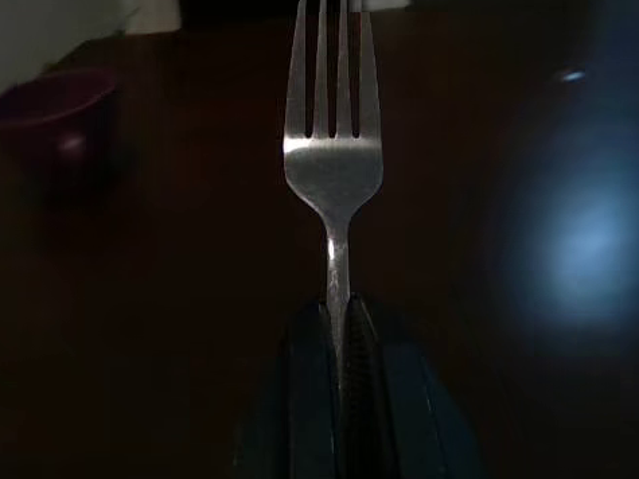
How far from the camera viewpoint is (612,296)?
25.6cm

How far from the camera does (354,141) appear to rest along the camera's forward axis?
0.131m

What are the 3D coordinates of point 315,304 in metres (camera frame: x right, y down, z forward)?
(-0.001, 0.011, 0.096)

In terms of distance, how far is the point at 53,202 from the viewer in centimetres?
37.8

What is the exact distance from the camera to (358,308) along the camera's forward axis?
101 mm

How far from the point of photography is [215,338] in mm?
259

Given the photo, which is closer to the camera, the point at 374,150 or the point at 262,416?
the point at 262,416

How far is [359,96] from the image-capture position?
0.454ft

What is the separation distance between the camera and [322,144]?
130 millimetres

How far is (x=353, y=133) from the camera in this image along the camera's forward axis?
134 millimetres

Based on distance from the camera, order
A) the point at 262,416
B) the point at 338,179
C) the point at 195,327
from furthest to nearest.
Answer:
1. the point at 195,327
2. the point at 338,179
3. the point at 262,416

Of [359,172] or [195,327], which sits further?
[195,327]

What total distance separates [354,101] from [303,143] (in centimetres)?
2.0

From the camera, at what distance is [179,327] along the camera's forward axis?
26.8 cm

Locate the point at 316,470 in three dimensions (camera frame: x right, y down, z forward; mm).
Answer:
(0, 28, 67)

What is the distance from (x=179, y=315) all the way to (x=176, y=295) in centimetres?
1.7

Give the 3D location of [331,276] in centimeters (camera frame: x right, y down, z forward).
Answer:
(0.2, 0.8, 11.3)

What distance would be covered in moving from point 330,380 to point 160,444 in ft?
0.530

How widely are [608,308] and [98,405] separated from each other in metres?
0.228

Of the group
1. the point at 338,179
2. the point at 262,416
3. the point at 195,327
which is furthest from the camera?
the point at 195,327

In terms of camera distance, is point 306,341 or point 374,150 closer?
point 306,341

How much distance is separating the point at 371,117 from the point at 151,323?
183 mm
